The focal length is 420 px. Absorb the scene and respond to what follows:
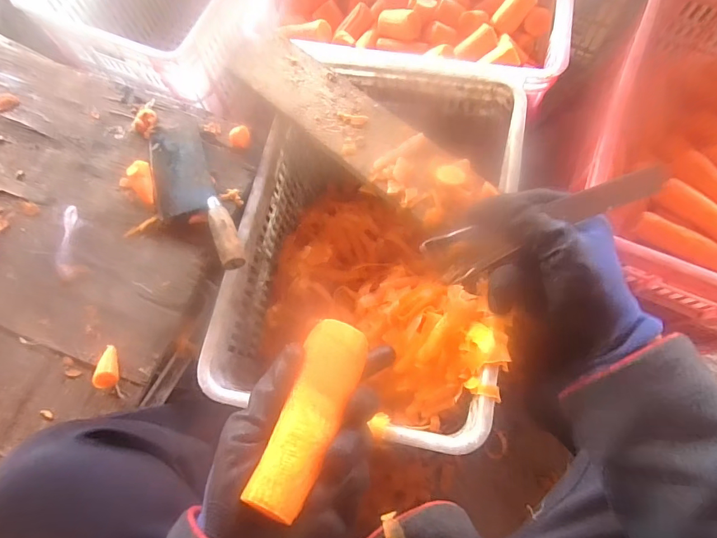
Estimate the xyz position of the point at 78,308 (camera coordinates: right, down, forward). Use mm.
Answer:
(-352, 50, 528)

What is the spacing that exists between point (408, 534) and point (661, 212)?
23.05 inches

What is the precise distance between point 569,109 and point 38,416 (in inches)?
43.88

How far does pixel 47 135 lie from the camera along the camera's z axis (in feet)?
2.009

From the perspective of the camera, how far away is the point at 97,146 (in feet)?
1.979

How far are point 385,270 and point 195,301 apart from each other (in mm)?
284

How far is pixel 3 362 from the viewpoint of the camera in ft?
1.675

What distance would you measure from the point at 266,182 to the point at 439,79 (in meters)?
0.297

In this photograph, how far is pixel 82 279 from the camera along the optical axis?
538mm

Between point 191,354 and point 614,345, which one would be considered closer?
point 614,345

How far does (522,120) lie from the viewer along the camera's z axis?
585mm

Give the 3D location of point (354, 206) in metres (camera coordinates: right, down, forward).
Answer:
(-0.007, -0.112, 0.751)

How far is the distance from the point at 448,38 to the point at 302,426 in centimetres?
68.2

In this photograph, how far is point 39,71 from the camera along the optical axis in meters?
0.647

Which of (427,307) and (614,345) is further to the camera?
(427,307)

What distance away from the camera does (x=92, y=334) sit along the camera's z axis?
52.1 centimetres

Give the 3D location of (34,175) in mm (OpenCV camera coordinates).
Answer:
(-458, -132, 592)

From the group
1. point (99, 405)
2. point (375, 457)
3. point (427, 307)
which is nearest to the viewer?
point (99, 405)

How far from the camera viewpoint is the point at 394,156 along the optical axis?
1.819ft

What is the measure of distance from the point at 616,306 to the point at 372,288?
0.410 meters

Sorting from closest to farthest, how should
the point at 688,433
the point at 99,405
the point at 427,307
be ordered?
the point at 688,433
the point at 99,405
the point at 427,307

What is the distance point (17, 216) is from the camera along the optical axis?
0.576m

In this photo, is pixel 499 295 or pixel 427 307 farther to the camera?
pixel 427 307
